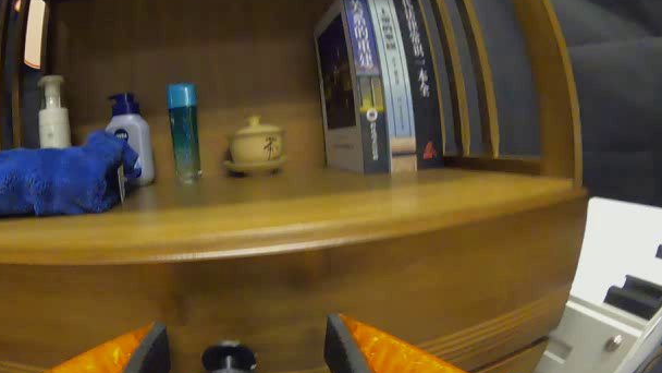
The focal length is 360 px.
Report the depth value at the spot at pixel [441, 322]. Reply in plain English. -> About 0.217 meters.
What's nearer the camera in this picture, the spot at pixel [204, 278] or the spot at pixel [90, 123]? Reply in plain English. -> Closer: the spot at pixel [204, 278]
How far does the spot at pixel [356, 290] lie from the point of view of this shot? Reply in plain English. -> Its depth is about 0.195 meters.
